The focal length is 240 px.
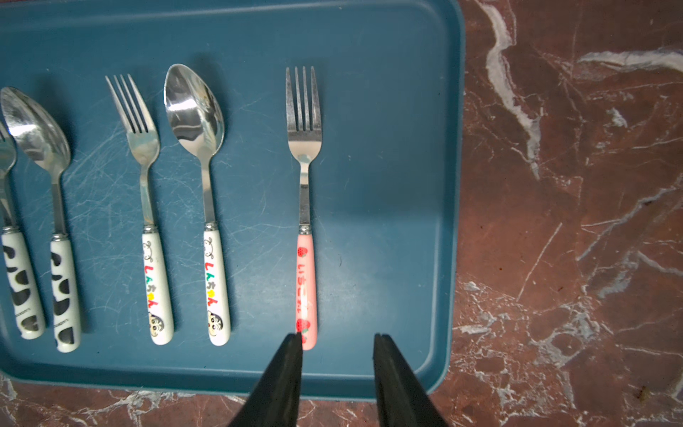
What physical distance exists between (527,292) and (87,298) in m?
0.344

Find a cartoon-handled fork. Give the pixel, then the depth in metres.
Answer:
(149, 206), 0.176 metres

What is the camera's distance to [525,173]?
0.167 meters

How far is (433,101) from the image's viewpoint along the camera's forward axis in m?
0.161

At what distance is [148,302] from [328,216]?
146mm

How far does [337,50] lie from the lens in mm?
161

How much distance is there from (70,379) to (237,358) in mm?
144

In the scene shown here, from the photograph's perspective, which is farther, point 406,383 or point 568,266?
point 568,266

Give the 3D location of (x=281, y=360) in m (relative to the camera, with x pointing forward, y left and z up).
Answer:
(0.078, 0.018, -0.045)

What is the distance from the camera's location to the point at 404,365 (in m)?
0.074

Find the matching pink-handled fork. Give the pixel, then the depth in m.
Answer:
(306,258), 0.166 m

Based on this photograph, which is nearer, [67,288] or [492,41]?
[492,41]

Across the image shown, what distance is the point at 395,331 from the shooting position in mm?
182

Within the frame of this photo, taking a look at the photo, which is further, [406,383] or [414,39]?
[414,39]

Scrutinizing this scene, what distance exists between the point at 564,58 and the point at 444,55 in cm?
7.9

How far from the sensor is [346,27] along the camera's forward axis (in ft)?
0.521

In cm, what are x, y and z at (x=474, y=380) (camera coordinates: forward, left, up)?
(18.8, -10.8, -12.5)

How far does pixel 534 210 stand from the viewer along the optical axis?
170 millimetres

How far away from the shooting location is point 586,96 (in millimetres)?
158
